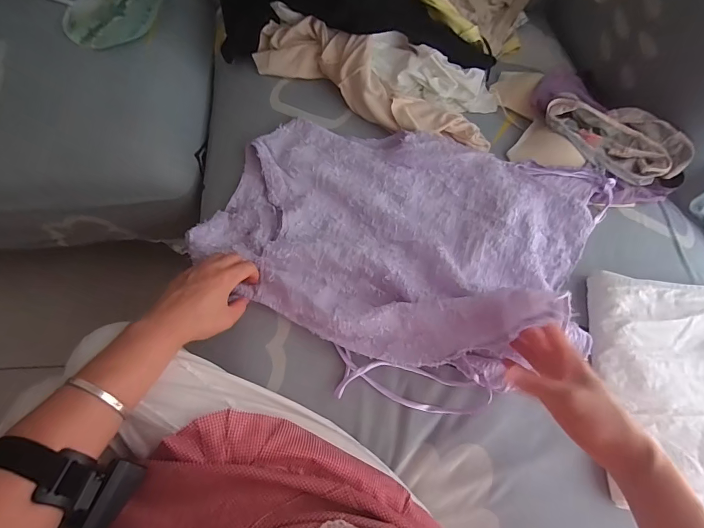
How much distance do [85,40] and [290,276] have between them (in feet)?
2.149

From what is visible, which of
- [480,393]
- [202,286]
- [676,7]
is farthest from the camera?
[676,7]

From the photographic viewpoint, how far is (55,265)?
1.010 meters

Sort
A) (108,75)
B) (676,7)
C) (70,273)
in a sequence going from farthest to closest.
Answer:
(70,273)
(108,75)
(676,7)

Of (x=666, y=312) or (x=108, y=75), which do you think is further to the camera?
(x=108, y=75)

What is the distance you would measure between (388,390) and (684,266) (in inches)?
19.33

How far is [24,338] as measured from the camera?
3.465ft

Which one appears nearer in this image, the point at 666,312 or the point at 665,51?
the point at 666,312

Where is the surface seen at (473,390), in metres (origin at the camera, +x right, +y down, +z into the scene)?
(0.159, 0.167, 0.478)

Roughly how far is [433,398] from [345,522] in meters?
0.206

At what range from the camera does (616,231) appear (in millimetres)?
569

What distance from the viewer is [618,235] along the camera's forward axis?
565 mm

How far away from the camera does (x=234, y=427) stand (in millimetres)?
362

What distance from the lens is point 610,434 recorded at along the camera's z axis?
0.320 m

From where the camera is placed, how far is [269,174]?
22.81 inches

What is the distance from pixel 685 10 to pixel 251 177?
73.2 cm

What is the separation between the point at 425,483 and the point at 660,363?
13.33 inches

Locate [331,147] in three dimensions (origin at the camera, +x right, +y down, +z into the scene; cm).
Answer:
(-3.6, -19.9, 62.1)

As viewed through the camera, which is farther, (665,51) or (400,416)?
(665,51)

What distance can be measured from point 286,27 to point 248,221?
0.398 meters

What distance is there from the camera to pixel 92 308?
1195mm

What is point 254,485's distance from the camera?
1.151 ft

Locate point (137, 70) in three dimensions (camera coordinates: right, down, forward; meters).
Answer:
(-0.428, -0.385, 0.723)
